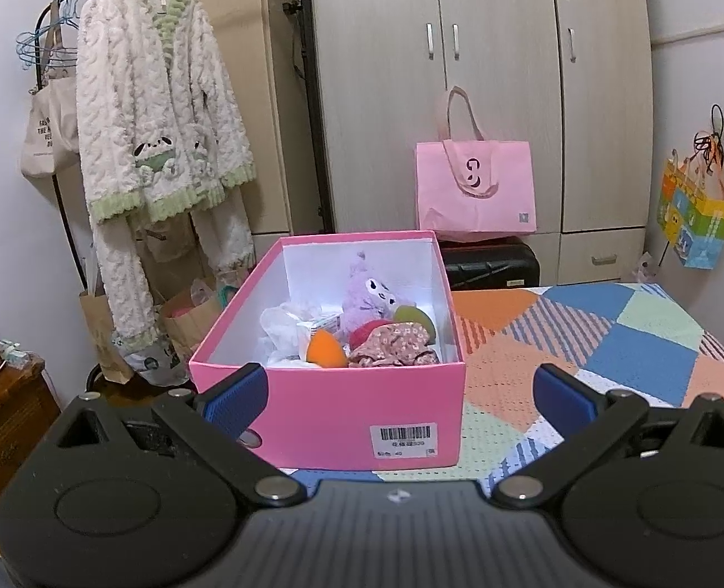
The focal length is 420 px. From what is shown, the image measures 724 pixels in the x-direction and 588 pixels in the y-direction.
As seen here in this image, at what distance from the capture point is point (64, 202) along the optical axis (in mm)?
1147

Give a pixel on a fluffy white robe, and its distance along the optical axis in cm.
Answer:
(158, 127), 82.8 cm

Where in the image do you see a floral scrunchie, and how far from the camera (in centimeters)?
[395,347], 38.3 centimeters

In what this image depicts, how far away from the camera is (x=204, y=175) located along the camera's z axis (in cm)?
102.3

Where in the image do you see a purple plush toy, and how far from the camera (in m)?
[367, 294], 0.496 m

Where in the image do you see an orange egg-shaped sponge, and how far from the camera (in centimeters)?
(325, 350), 38.5 centimeters

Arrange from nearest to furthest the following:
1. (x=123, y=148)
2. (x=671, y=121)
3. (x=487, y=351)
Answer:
1. (x=487, y=351)
2. (x=123, y=148)
3. (x=671, y=121)

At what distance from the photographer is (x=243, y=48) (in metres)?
1.071

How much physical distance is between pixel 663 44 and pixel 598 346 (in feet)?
3.761

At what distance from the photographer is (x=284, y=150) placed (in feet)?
4.058

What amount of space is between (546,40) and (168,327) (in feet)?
4.447

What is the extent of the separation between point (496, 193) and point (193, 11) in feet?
3.223

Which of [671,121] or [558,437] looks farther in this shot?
[671,121]

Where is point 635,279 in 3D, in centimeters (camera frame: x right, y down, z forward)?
(88.3, -3.7, 113.6)

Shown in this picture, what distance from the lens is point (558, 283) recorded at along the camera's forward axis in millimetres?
1248

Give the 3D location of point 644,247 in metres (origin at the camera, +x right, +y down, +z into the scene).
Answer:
(0.965, -0.149, 1.179)

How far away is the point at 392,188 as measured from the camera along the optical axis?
1.140 metres

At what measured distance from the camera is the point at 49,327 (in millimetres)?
1139

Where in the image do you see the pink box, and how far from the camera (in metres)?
(336, 411), 0.286 metres

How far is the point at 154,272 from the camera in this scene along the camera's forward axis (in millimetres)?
1390

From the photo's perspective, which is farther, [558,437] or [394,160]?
[394,160]

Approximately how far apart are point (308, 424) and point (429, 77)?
3.281ft
